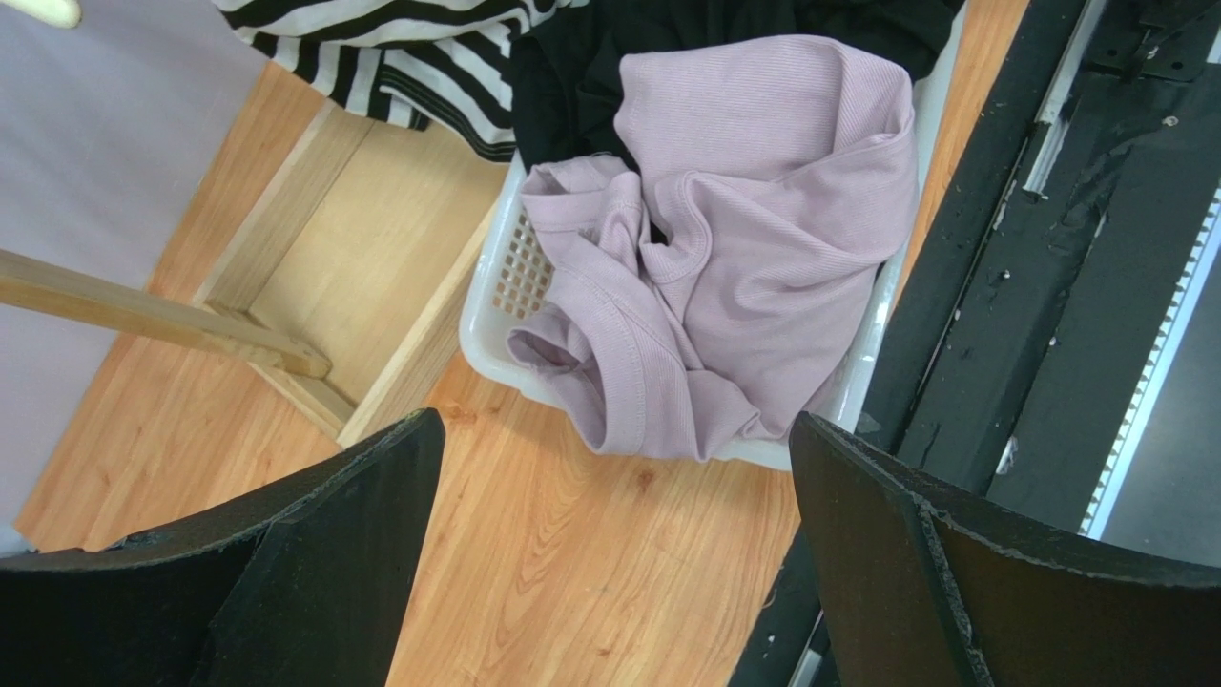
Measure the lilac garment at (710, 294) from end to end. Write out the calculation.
True size ≈ 22.7 cm
Edge pixels: (695, 455), (734, 44)
Size in the image = sqrt((734 - 695)^2 + (455 - 44)^2) = 413 px
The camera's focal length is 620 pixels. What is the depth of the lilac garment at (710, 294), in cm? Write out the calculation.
Depth = focal length * true size / size in the image = 620 * 22.7 / 413 = 34.1 cm
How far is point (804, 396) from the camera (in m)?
0.35
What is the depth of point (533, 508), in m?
0.49
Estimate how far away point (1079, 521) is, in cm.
39.0
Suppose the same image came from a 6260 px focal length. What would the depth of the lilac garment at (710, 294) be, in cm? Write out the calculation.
Depth = focal length * true size / size in the image = 6260 * 22.7 / 413 = 344.1 cm
